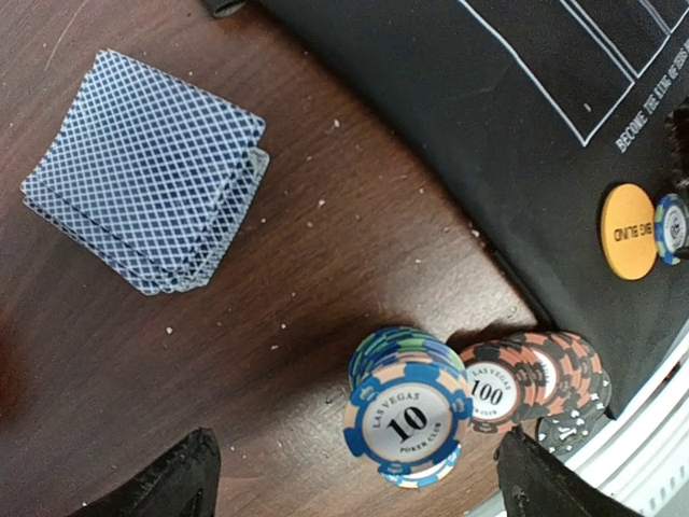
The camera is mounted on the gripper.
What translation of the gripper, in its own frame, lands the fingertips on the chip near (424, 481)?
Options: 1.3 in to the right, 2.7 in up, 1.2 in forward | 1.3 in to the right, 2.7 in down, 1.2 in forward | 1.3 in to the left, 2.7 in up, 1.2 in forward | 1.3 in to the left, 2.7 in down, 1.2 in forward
1.3 in to the right, 2.7 in down, 1.2 in forward

